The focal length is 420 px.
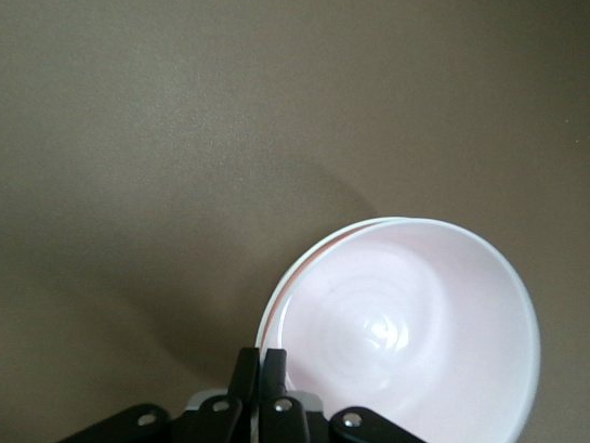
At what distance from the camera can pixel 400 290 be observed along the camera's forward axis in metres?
0.201

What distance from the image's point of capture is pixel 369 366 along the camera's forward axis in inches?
8.09

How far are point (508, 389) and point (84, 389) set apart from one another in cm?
18.6

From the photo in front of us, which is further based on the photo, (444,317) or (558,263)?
(558,263)

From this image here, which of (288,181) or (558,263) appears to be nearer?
(288,181)

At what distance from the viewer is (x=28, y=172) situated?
0.182 m

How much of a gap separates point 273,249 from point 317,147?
2.19 inches

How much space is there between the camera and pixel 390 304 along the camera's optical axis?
0.665ft

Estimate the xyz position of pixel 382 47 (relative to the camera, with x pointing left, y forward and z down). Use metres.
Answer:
(-0.046, 0.218, -0.091)

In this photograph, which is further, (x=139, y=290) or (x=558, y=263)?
(x=558, y=263)

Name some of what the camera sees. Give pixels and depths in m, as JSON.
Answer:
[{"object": "white bowl", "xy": [287, 295], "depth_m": 0.169}]

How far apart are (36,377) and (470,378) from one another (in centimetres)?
19.5

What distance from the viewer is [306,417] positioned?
120 millimetres

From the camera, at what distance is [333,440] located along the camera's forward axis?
0.355 feet

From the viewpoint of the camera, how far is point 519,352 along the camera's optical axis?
17.5 cm

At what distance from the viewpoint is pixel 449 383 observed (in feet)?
0.640

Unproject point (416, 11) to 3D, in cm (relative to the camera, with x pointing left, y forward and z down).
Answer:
(-6.4, 22.1, -11.2)

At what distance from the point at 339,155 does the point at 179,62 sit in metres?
0.090
